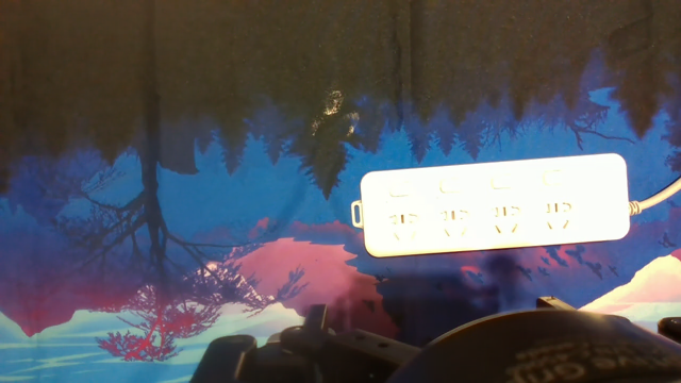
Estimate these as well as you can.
Work out how far pixel column 196, row 203 is from the camera's viewpoint. Report lengths in centimeters.
Answer: 42.7
how far is pixel column 25, row 36 from pixel column 144, row 313 in real life
Report lengths in centimeters.
Answer: 26.5
I need the actual distance from pixel column 327, row 203 to pixel column 398, row 204, not the on-screen one. Report lengths in centimeters.
Answer: 6.5
How far away does pixel column 327, row 203 sit from the point where this was shot in centimeters?
Answer: 42.5
Can you measure pixel column 623, row 251 to pixel column 196, row 203 in centimeters?
Answer: 38.0
Taking 60 cm as the threshold, is pixel column 389, row 244 beyond it from the camera?
Answer: no
distance camera pixel column 144, row 313
Report lengths in centimeters.
Answer: 43.0
camera to pixel column 623, row 251 distance pls
Report lengths in centimeters.
Answer: 42.7
